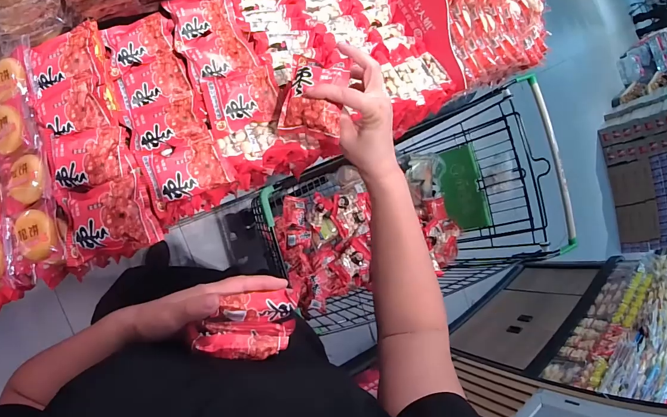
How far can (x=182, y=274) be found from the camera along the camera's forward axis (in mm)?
1404

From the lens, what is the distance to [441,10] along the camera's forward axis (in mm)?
523

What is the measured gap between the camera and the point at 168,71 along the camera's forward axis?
400mm

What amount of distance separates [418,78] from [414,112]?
0.190 ft

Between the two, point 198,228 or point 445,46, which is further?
point 198,228

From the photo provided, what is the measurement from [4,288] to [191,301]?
0.801 feet

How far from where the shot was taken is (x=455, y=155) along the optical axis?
1112mm

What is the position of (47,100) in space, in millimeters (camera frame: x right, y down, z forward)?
(-305, -111, 293)

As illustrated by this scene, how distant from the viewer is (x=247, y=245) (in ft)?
4.812

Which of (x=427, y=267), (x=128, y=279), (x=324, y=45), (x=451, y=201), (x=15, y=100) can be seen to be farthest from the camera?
(x=128, y=279)

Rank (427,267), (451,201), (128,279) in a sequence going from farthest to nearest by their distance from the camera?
(128,279), (451,201), (427,267)

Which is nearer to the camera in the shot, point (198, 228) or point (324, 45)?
point (324, 45)

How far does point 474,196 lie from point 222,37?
0.912 meters

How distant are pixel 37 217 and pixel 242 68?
31.3cm

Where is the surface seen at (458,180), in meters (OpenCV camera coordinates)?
(0.404, -0.079, 1.126)

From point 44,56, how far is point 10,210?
18.2cm

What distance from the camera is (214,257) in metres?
1.415

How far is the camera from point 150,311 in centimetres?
30.8

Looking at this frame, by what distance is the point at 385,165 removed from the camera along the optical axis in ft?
1.338

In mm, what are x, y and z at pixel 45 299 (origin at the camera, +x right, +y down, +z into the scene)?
(-1135, 423, 1121)

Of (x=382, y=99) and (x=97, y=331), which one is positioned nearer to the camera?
(x=97, y=331)

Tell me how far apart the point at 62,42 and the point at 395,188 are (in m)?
0.418

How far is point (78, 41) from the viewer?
0.986 feet
